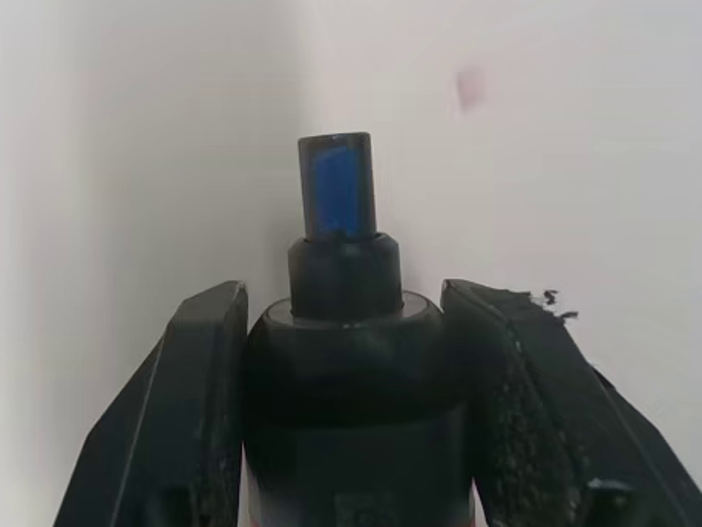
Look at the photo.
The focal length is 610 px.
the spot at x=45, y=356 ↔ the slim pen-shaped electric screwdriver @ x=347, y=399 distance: 3.7 in.
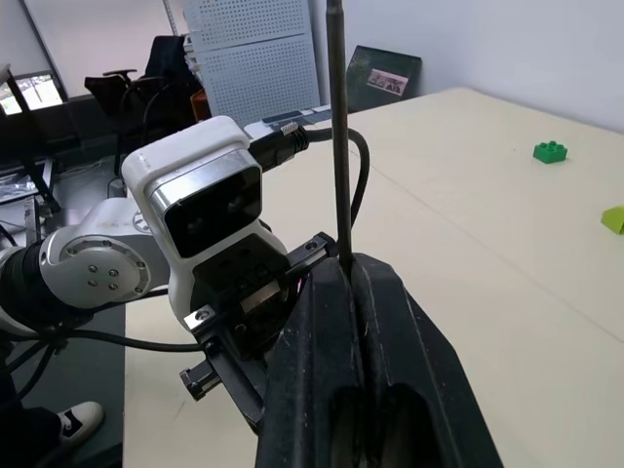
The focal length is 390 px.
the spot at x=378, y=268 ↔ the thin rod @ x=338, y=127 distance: 1.2 in.
